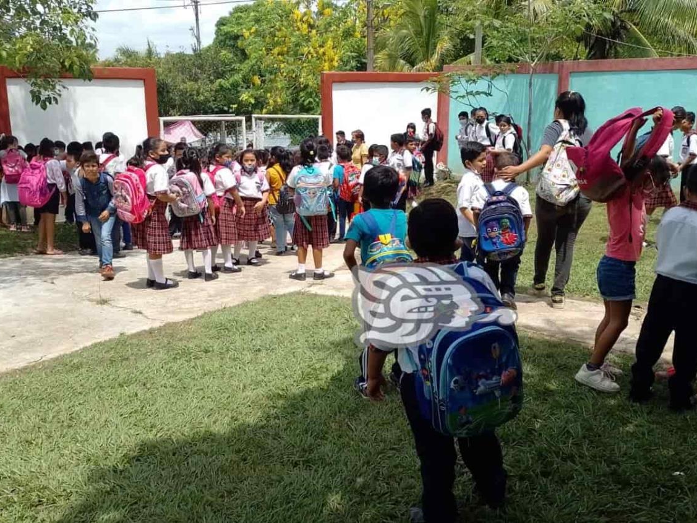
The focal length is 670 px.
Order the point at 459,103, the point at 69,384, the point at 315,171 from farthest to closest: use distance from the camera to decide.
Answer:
the point at 459,103
the point at 315,171
the point at 69,384

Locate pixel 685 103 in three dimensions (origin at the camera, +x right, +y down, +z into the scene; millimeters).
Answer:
(5787, -2718, 11471)

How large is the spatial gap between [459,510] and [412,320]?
1.01m

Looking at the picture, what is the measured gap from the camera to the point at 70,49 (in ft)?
25.0

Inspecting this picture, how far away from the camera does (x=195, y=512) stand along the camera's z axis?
2.91 meters

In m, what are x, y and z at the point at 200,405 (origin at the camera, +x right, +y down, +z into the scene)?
(-0.88, 0.85, 3.97)

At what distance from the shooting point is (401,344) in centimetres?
245

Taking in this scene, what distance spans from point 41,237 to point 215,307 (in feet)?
13.6

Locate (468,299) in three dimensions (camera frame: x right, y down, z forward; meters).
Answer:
(0.43, 0.14, 2.37)

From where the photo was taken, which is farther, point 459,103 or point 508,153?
point 459,103

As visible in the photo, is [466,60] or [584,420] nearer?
[584,420]

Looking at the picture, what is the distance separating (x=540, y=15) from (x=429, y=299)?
42.3ft

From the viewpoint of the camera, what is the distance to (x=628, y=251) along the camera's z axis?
376cm

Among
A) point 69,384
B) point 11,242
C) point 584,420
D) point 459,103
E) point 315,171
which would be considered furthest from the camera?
point 459,103

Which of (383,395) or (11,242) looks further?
(11,242)

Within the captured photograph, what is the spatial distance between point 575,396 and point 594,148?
142 centimetres

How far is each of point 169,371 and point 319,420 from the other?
4.41ft

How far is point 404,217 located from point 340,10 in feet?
65.3

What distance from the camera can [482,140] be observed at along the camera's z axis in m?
12.0

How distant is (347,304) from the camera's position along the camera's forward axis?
20.1 ft

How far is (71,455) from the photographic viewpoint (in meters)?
3.41

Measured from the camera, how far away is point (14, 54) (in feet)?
22.9

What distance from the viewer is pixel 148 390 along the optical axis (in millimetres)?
4212
